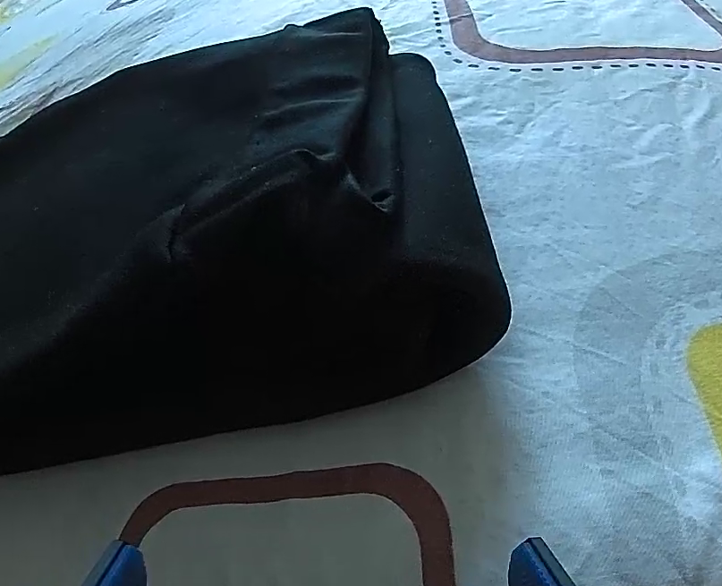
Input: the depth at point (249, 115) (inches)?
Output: 7.7
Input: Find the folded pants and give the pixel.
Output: (180, 251)
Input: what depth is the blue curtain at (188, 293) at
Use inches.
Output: No blue curtain visible
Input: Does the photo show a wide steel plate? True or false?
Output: False
